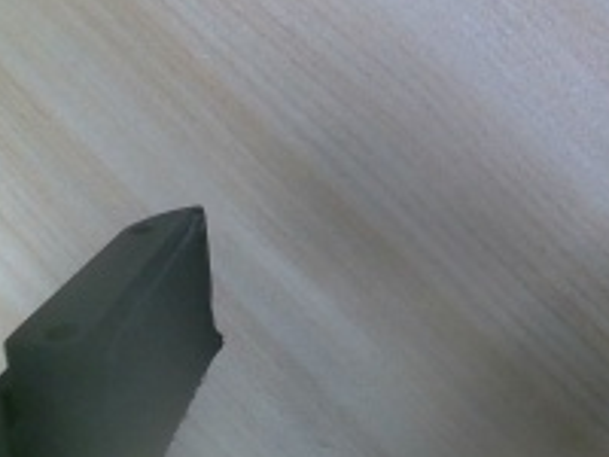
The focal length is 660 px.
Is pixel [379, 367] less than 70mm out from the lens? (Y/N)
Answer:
N
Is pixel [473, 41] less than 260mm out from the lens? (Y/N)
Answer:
Y
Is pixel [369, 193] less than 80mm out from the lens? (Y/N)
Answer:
N
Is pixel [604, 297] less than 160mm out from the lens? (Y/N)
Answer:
Y
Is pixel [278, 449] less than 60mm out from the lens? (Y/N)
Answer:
N
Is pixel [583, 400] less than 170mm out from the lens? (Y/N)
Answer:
Y
